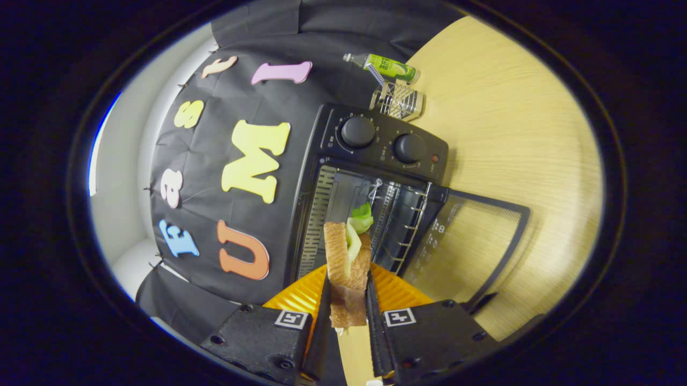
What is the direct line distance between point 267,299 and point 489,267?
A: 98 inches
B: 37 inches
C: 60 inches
B
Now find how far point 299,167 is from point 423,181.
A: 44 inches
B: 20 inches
B
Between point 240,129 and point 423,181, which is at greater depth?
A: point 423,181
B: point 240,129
B
